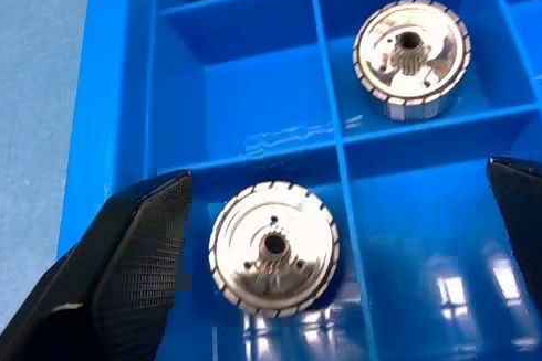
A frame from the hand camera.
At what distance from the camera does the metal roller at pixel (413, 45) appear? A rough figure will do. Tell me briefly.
Its depth is about 15cm.
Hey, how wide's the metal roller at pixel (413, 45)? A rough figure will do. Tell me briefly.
The metal roller at pixel (413, 45): about 4cm.
